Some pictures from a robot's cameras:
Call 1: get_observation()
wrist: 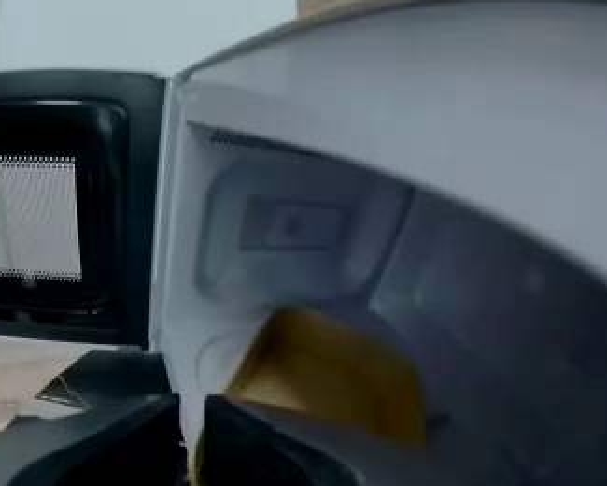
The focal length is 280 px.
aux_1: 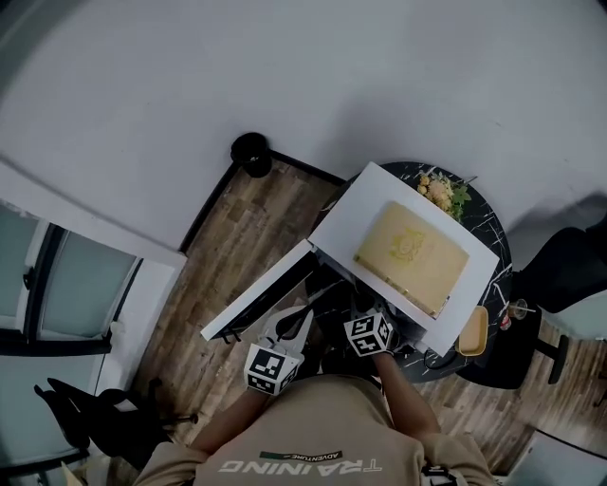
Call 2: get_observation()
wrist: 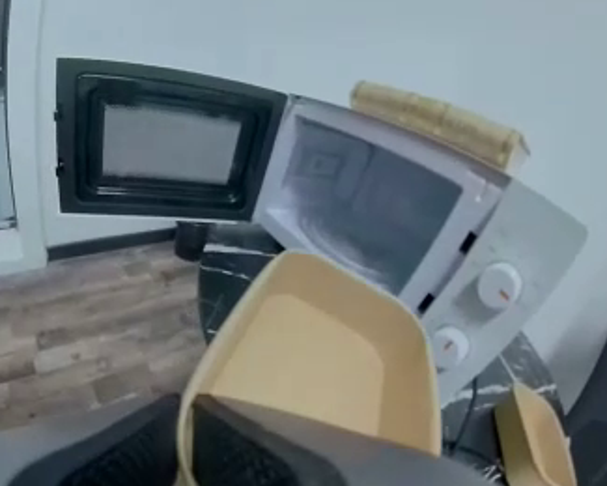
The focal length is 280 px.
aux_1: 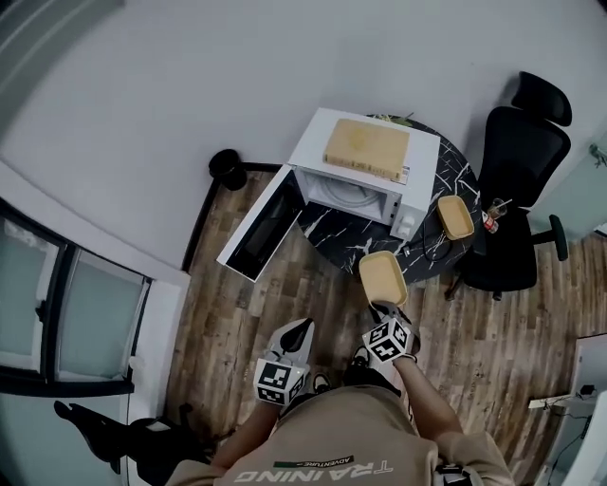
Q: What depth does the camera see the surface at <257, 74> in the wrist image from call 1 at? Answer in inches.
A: About 3.3 inches.
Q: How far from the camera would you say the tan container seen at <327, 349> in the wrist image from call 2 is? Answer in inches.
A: 7.5 inches from the camera.
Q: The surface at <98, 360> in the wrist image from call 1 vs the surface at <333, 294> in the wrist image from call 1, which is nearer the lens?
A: The surface at <98, 360> in the wrist image from call 1 is nearer.
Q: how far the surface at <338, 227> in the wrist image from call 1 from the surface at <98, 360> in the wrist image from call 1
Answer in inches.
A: Around 11.1 inches, point to point.
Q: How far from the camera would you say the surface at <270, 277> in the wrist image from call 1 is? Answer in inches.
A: 10.5 inches.
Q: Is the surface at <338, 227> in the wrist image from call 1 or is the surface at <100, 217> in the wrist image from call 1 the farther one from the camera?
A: That would be the surface at <338, 227> in the wrist image from call 1.
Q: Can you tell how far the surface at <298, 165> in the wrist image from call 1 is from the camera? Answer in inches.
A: Approximately 8.9 inches.
